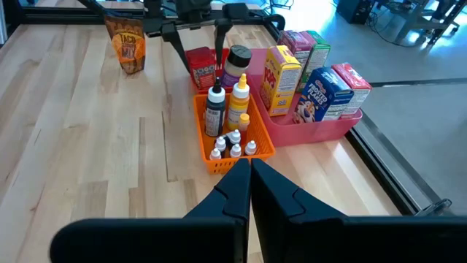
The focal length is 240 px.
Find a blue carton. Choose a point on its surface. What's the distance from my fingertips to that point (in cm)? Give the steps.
Where the fingertips would meet: at (254, 171), depth: about 10.9 cm
Blue carton: at (326, 96), depth: about 39.4 cm
Forward = object depth - fingertip depth = 39.4 - 10.9 = 28.5 cm
Right of the fingertips: about 14.8 cm
Down from the fingertips: about -7.6 cm
Distance = sqrt(forward^2 + right^2 + down^2) = sqrt(28.5^2 + 14.8^2 + (-7.6)^2) = 33.0 cm
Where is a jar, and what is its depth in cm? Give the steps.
Location: (237, 61)
Edge pixels: (227, 87), (243, 46)
Size in the image = sqrt((243 - 227)^2 + (87 - 46)^2) = 44 px
Actual size: about 8.4 cm
Distance from the camera = focal length * actual size / size in the image = 240 * 8.4 / 44 = 45.8 cm
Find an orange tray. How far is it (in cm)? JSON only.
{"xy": [220, 166], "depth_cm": 37.2}
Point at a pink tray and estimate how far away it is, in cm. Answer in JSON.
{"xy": [289, 134], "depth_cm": 42.2}
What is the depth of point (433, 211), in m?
0.36
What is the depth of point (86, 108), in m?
0.46
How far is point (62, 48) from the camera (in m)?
0.59
